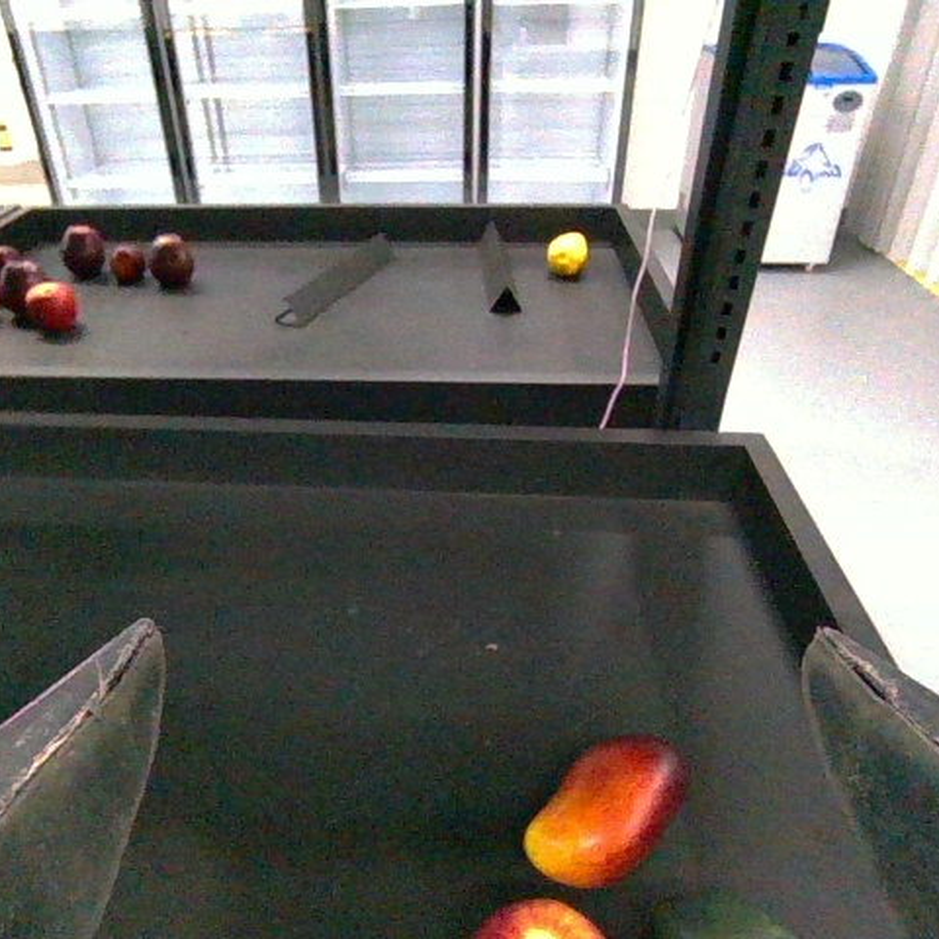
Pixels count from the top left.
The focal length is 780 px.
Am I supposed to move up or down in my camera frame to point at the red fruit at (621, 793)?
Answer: Down
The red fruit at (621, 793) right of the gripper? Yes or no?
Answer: Yes
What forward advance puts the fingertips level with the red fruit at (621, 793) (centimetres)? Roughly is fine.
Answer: 24 centimetres
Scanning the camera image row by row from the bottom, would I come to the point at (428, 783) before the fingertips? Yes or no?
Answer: Yes
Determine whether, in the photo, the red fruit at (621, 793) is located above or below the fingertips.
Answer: Below
